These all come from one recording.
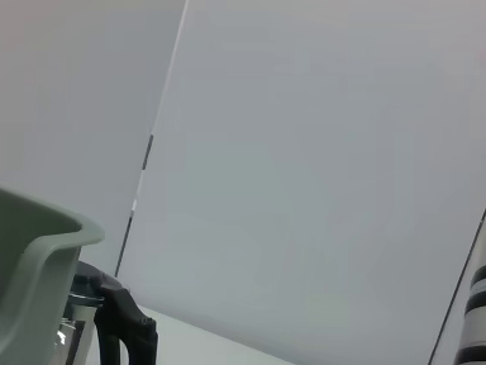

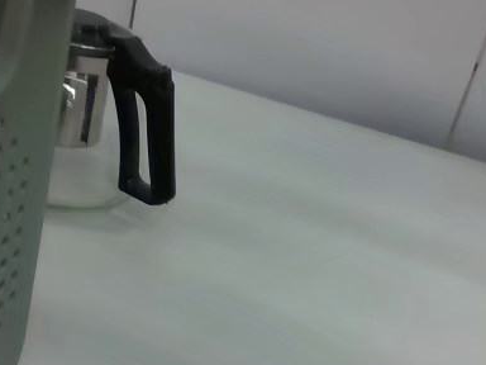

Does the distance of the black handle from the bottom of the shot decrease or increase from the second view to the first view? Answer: decrease
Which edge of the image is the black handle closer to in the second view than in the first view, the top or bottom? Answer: top
